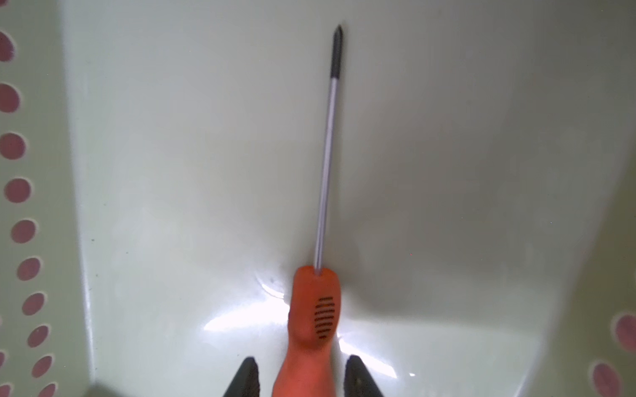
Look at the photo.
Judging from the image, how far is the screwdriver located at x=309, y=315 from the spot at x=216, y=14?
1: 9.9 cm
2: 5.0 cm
1
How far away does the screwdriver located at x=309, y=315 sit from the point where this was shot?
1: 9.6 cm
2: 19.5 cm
1
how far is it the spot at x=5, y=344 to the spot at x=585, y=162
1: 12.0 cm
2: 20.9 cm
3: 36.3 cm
2
